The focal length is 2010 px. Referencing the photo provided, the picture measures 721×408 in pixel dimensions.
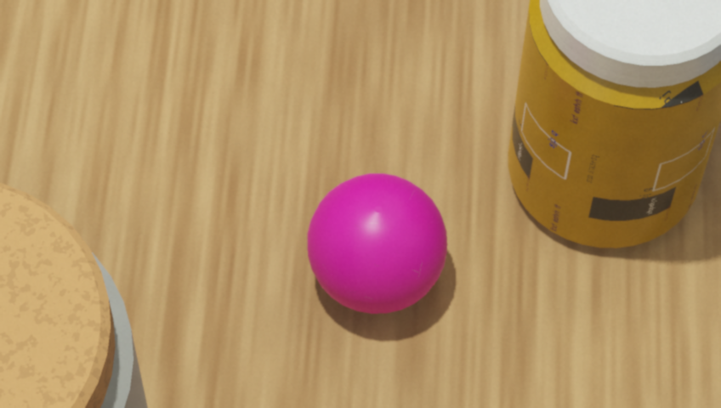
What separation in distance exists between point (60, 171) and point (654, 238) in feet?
0.626

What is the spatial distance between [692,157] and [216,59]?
168mm

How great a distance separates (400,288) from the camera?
596 millimetres

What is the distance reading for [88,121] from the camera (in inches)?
25.88

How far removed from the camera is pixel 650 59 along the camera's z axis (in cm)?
54.2

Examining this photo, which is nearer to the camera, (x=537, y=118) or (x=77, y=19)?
(x=537, y=118)

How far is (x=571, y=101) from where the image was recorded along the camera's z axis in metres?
0.566

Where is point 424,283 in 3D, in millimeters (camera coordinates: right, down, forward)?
(19, 24, 601)

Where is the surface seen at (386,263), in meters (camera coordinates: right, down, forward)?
(0.008, 0.018, 0.591)

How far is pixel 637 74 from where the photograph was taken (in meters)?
0.547

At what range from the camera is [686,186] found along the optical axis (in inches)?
24.07

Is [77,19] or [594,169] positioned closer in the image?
[594,169]

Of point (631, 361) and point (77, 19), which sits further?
point (77, 19)

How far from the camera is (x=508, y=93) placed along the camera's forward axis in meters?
0.664

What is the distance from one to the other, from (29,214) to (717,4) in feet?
0.661

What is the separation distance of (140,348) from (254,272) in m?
0.043

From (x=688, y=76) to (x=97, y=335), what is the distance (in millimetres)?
190

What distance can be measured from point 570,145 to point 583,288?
62 mm

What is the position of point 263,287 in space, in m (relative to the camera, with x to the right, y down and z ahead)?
(-0.030, 0.026, 0.628)

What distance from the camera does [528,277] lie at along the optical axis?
2.070 feet

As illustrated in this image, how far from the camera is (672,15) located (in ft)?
1.798
